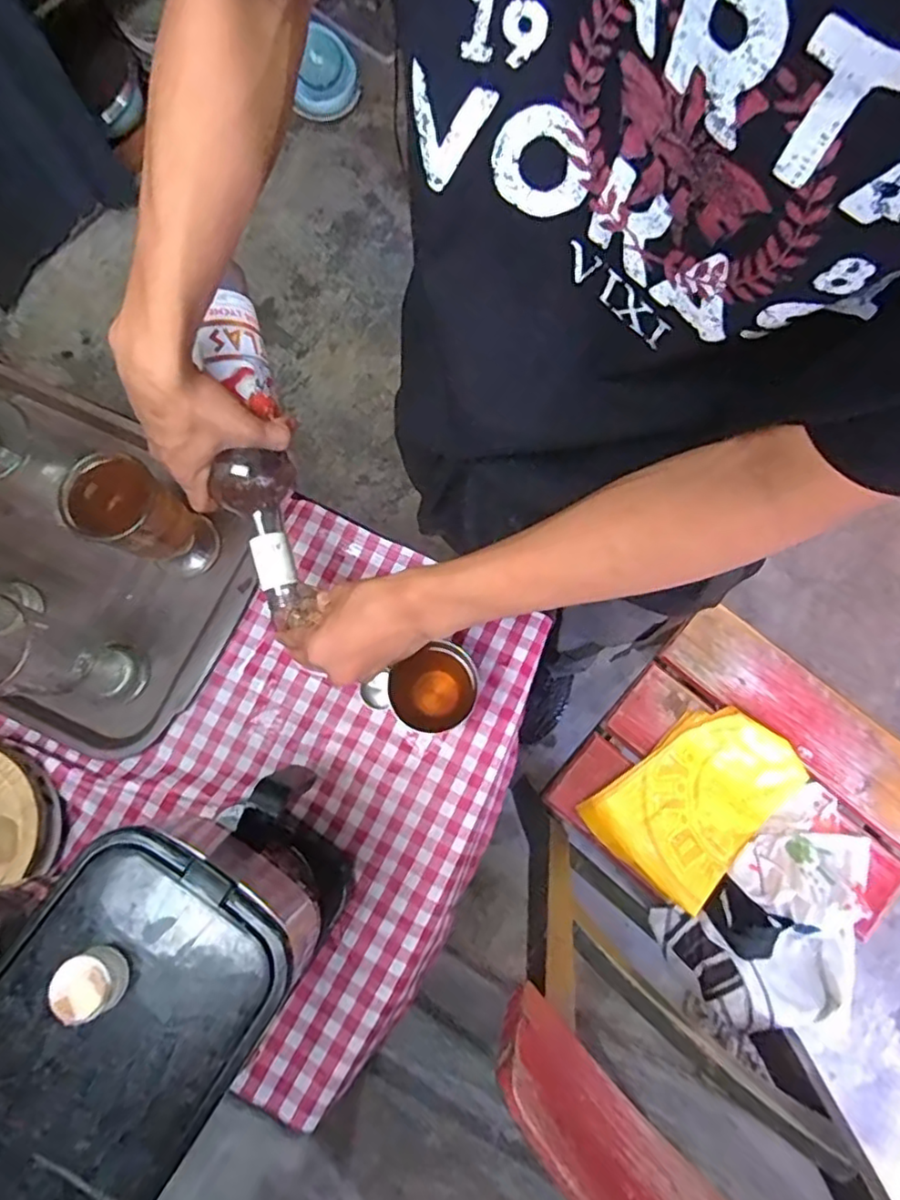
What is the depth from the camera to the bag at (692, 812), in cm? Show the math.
Edge pixels: (758, 723), (631, 870)
Actual size parallel to the image plane ≈ 24.3 cm
Size in the image = √((758 - 631)² + (870 - 723)²) = 194 px
Focal length ≈ 630 px
Distance = focal length · actual size / size in the image = 630 · 24.3 / 194 = 78.9 cm
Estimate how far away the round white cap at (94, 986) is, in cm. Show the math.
Edge pixels: (49, 1011), (127, 959)
Actual size parallel to the image plane ≈ 4.6 cm
Size in the image = √((127 - 49)² + (1011 - 959)²) = 94 px
Distance = focal length · actual size / size in the image = 630 · 4.6 / 94 = 30.8 cm
